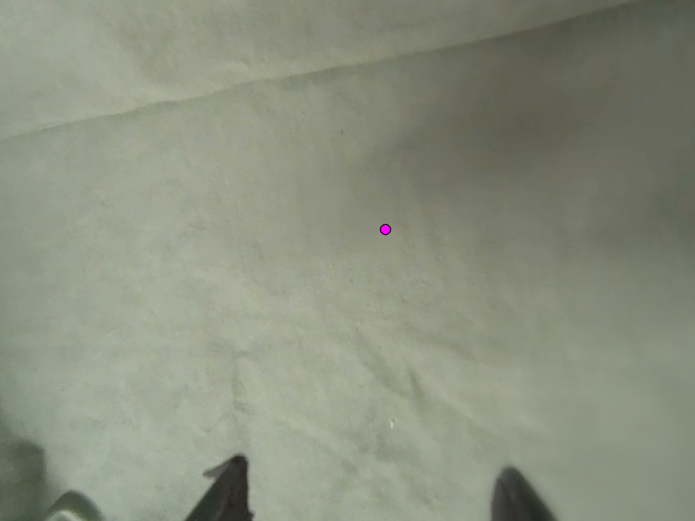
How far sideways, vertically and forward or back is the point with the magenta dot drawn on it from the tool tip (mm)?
Right 5 mm / up 11 mm / forward 78 mm.
